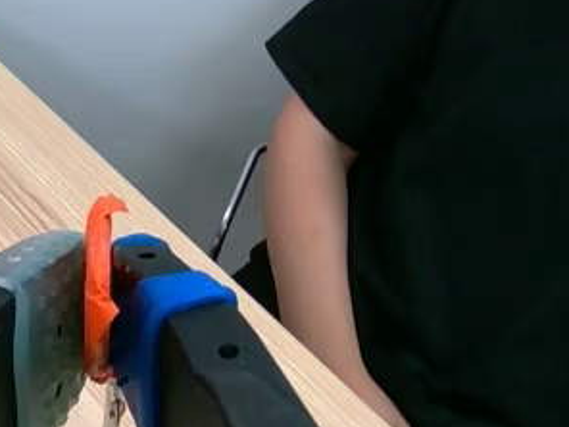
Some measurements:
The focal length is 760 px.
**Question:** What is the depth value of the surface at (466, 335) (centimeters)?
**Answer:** 66.7

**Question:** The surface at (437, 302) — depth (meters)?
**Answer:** 0.674

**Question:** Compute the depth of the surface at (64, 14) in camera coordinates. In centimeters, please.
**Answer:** 83.4

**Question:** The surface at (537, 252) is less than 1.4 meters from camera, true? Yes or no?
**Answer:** yes

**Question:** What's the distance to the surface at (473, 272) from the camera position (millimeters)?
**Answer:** 663

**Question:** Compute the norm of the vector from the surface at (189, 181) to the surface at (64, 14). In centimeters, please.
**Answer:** 27.9

